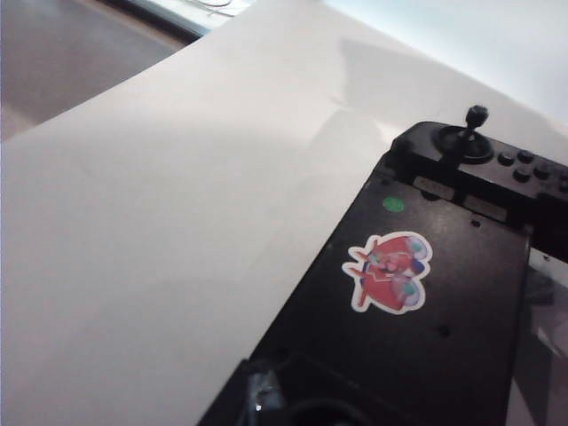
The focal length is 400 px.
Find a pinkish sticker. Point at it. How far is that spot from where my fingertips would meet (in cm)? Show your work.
Where the fingertips would meet: pixel (252, 375), depth ≈ 9.5 cm
Pinkish sticker: pixel (389, 270), depth ≈ 16.8 cm
Ahead = object depth - fingertip depth = 16.8 - 9.5 = 7.3 cm
Right of the fingertips ≈ 5.0 cm
Down from the fingertips ≈ -1.5 cm
Total distance = sqrt(ahead^2 + right^2 + down^2) = sqrt(7.3^2 + 5.0^2 + (-1.5)^2) = 9.0 cm
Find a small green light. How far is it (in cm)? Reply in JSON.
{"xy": [393, 204], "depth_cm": 19.7}
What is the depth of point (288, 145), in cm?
25.1
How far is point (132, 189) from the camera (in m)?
0.196
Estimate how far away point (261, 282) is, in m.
0.181
